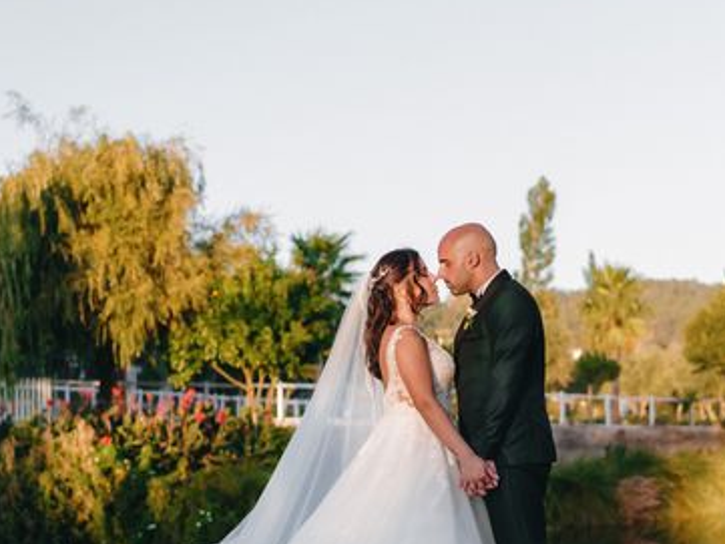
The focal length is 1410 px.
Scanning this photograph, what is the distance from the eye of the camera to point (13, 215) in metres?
24.0

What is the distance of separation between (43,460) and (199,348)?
6197 millimetres

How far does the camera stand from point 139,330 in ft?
81.7

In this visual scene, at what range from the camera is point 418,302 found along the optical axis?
254 inches

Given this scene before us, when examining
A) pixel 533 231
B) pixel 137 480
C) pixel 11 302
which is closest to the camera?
pixel 137 480

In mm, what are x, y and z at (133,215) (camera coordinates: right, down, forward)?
(-3991, -975, 24881)

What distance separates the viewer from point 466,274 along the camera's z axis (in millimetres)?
6298

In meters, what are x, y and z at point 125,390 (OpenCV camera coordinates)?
(-4.04, 2.03, 24.23)

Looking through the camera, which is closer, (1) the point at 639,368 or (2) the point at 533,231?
(1) the point at 639,368

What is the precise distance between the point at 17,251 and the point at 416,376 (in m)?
18.5

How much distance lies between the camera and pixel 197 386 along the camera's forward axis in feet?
103

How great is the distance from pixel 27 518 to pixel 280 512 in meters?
13.8

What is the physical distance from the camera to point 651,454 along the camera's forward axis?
2746 cm

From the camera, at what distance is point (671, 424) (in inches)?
1461

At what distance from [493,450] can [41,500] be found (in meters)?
14.6

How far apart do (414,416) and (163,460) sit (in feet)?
46.5

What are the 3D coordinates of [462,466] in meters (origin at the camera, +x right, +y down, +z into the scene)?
(0.44, 0.85, 6.12)

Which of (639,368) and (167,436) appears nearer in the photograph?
(167,436)

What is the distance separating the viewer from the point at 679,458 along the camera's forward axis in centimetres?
2758

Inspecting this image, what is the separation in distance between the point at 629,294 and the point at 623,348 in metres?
2.85

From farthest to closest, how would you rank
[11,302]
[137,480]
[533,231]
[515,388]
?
1. [533,231]
2. [11,302]
3. [137,480]
4. [515,388]

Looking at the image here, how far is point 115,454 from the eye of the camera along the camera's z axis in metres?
19.7

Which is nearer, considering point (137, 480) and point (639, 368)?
point (137, 480)
